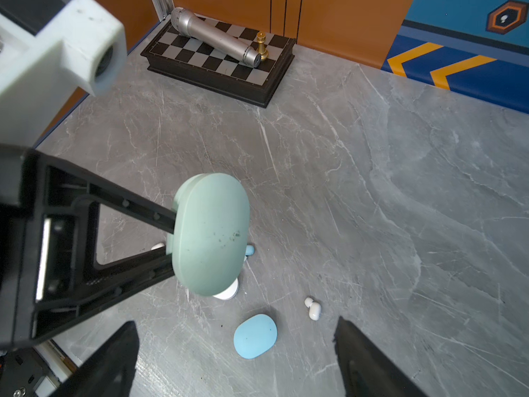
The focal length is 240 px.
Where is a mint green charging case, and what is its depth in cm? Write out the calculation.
Pixel: (212, 233)
Endpoints: (200, 295), (216, 173)
Apparent size = √((216 − 200)² + (295 − 173)²) = 123 px
Physical size ≈ 6.2 cm
Depth = focal length × physical size ÷ apparent size = 240 × 6.2 ÷ 123 = 12.1 cm
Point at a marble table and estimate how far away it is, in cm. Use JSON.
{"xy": [419, 213], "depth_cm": 37.1}
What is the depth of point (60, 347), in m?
0.356
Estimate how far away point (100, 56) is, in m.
0.109
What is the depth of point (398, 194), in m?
0.386
